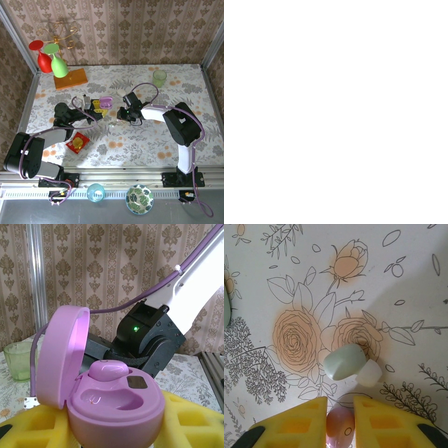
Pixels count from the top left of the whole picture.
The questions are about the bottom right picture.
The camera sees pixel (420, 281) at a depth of 3 in.
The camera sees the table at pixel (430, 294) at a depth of 3 in.
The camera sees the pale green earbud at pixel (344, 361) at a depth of 3 in.
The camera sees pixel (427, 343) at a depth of 3 in.
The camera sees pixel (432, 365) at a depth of 3 in.
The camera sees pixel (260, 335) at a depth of 5 in.
